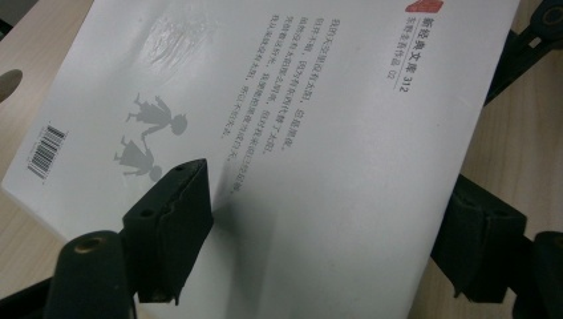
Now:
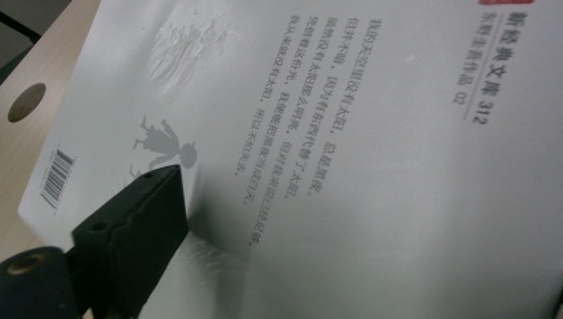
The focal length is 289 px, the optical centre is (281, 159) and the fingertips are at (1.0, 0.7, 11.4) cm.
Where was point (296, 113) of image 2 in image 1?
[274, 88]
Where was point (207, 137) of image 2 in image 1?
[198, 109]
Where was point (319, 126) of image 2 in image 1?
[291, 98]
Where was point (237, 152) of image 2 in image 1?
[223, 120]
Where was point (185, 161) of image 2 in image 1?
[176, 129]
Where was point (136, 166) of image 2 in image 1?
[128, 136]
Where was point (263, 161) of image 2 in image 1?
[246, 126]
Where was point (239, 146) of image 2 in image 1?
[226, 115]
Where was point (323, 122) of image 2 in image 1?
[295, 95]
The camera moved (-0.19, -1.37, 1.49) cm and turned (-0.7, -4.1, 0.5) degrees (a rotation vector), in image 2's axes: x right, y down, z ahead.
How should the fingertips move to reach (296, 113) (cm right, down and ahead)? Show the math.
Match in image 1: (274, 88)
Lens distortion: small
Corrected for the turn = (274, 88) rotated by (0.7, 4.1, -0.5) degrees = (294, 84)
Disparity in y = 84 - 113 = -29 px
Pixels from centre = 84 - 159 = -75 px
Depth = (focal length * move down - pixels from centre * move ahead) / disparity = (289 * (-1.37) - (-75) * 1.49) / (-29) = (-395.93 - (-111.75)) / (-29) = -284.18 / (-29) = 9.8 cm
Right of the camera = (x - centre x) * depth / focal length = (296 - 281) * 9.8 / 289 = 0.5 cm
Down from the camera = (y - centre y) * depth / focal length = (113 - 159) * 9.8 / 289 = -1.6 cm
From the fingertips = (right, down, depth) - fingertips = (0.5, -1.6, 9.8) - (1.0, 0.7, 11.4) = (-0.5, -2.3, -1.6) cm
Is that point where the fingertips would close? no
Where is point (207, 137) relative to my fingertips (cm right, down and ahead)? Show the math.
Match in image 1: (198, 109)
Lens distortion: small
Corrected for the turn = (198, 109) rotated by (0.7, 4.1, -0.5) degrees = (219, 107)
Disparity in y = 107 - 137 = -30 px
Pixels from centre = 107 - 159 = -52 px
Depth = (focal length * move down - pixels from centre * move ahead) / disparity = (289 * (-1.37) - (-52) * 1.49) / (-30) = (-395.93 - (-77.48)) / (-30) = -318.45 / (-30) = 10.6 cm
Right of the camera = (x - centre x) * depth / focal length = (207 - 281) * 10.6 / 289 = -2.7 cm
Down from the camera = (y - centre y) * depth / focal length = (137 - 159) * 10.6 / 289 = -0.8 cm
From the fingertips = (right, down, depth) - fingertips = (-2.7, -0.8, 10.6) - (1.0, 0.7, 11.4) = (-3.7, -1.5, -0.8) cm
Is that point where the fingertips would close? maybe
